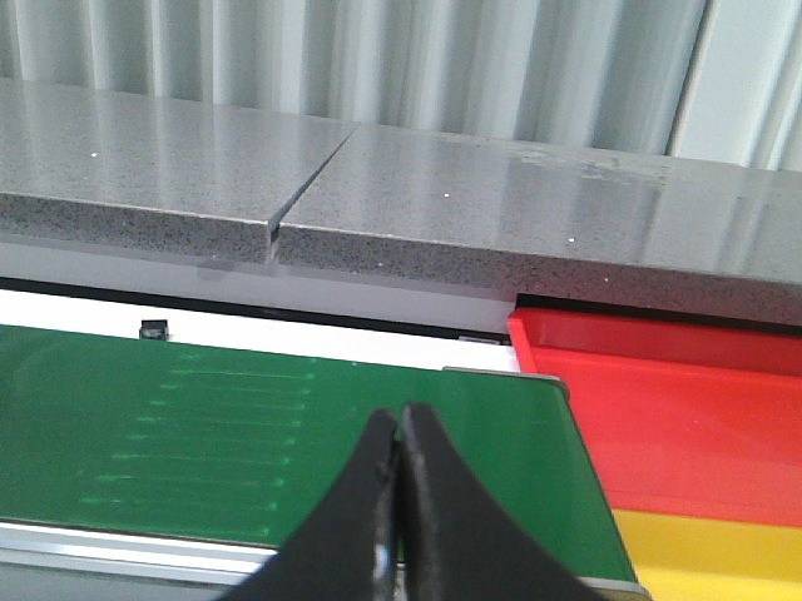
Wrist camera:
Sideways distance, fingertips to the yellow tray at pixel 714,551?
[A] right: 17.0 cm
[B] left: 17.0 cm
[A]
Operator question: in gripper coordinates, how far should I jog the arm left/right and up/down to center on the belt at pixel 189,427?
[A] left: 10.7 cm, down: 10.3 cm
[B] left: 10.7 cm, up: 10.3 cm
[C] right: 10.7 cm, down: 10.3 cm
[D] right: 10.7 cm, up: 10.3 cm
[A]
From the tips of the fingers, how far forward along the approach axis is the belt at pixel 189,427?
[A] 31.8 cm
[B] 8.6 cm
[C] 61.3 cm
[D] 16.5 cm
[D]
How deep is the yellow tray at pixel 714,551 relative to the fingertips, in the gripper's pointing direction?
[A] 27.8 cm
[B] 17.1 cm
[B]
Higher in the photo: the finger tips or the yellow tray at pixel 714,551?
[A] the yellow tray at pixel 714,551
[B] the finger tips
[B]
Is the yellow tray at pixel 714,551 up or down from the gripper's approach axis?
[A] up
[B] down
[B]
